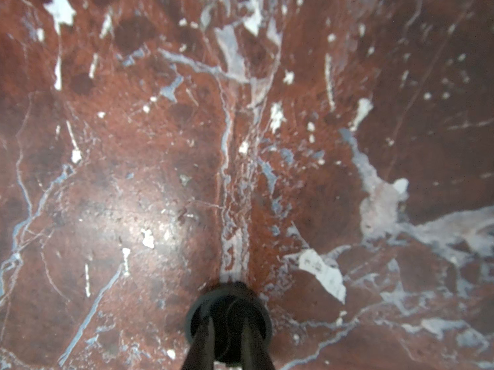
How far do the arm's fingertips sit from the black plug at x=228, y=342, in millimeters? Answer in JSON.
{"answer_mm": 6}
